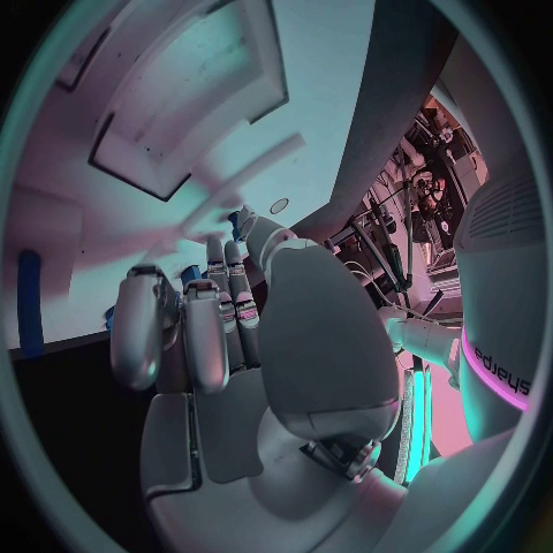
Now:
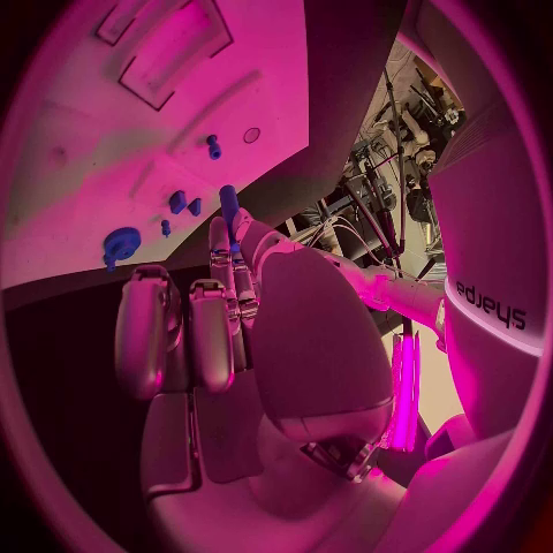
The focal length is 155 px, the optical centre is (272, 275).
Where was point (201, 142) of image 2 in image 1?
[221, 220]
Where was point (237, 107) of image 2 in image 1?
[269, 180]
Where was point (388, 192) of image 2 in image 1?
[390, 220]
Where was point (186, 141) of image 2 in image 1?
[203, 220]
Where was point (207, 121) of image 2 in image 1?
[232, 198]
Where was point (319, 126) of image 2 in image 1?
[343, 183]
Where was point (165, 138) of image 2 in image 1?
[176, 220]
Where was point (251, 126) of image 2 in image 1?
[280, 197]
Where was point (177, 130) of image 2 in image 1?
[193, 210]
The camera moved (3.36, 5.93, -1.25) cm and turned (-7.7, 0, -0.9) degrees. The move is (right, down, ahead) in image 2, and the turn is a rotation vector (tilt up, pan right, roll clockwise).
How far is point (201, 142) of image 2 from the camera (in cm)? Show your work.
Same point in image 1: (221, 220)
Lens distortion: too large to triangulate
Depth ≈ 13.3 cm
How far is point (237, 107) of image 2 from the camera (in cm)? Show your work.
Same point in image 1: (269, 180)
Lens distortion: too large to triangulate
Depth ≈ 11.9 cm
